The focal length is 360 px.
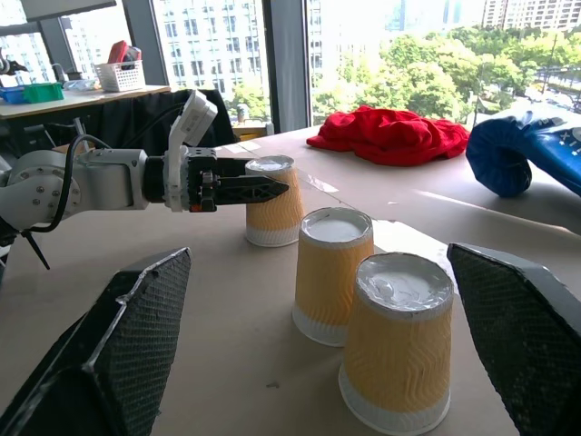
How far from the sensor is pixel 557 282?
0.068 m

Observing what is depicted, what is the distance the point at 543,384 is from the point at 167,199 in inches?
13.47

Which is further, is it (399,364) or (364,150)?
(364,150)

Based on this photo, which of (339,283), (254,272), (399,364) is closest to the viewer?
(399,364)

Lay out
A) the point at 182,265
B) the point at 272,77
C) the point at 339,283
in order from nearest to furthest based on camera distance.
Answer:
the point at 182,265 < the point at 339,283 < the point at 272,77

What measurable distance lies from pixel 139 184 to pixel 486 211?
39.8 centimetres

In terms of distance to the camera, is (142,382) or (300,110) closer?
(142,382)

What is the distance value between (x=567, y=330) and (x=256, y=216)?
339 millimetres

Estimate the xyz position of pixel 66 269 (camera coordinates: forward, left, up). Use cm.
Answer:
(37.7, 23.2, -5.4)

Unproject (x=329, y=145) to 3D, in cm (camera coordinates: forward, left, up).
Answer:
(68.9, -8.5, 13.9)

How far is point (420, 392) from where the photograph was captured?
0.640 ft

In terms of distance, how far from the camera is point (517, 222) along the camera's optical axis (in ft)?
1.336

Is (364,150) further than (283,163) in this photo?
Yes

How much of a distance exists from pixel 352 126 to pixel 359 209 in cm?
24.3

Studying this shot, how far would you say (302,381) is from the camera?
0.241m

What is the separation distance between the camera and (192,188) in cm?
35.7

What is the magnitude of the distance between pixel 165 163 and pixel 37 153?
0.116 meters

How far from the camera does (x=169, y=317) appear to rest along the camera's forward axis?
3.33 inches

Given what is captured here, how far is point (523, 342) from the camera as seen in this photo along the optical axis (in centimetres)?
6.9

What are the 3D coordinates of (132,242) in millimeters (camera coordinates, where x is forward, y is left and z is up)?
(421, 181, -29)

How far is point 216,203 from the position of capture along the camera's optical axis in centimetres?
36.3

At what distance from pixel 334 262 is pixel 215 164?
181 millimetres

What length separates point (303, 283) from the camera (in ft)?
0.884
